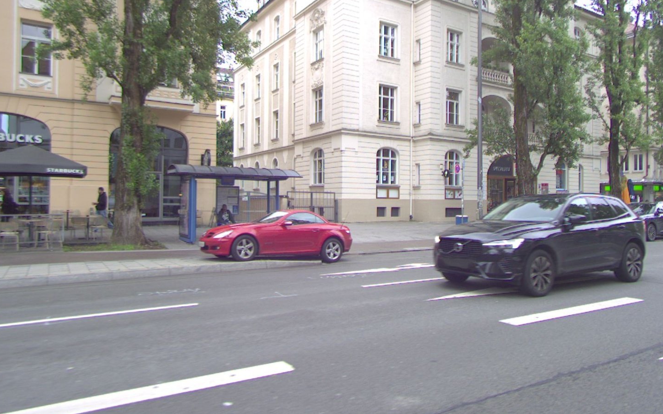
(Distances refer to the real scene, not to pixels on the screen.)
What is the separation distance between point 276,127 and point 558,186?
23.3m

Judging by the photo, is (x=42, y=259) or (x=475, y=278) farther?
(x=42, y=259)

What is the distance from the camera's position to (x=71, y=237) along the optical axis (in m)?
14.5

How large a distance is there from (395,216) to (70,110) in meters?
19.1

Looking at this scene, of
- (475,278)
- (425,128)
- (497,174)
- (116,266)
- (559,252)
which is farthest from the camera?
(497,174)

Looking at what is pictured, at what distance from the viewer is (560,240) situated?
307 inches

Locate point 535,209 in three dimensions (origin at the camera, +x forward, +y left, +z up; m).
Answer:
(9.97, -4.39, -0.04)

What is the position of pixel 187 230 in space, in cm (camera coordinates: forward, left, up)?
(1516, 485, -76)

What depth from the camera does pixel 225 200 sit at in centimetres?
1731

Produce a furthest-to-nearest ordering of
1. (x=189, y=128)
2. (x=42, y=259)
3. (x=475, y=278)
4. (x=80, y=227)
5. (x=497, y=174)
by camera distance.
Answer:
1. (x=497, y=174)
2. (x=189, y=128)
3. (x=80, y=227)
4. (x=42, y=259)
5. (x=475, y=278)

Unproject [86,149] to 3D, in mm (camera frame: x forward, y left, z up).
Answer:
(20118, 11072, 2498)

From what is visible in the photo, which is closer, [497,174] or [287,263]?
[287,263]

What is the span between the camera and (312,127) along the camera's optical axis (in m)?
30.2

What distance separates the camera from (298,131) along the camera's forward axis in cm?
3179

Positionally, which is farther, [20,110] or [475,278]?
[20,110]

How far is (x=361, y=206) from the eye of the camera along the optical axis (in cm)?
2825

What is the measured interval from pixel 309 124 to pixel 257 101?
12.3 m

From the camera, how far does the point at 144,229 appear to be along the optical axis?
17.7 metres

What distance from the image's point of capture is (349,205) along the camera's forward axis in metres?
27.8

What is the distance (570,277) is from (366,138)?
20611 millimetres

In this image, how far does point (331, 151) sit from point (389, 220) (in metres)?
5.60

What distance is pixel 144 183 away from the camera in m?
14.1

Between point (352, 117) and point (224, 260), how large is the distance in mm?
19155
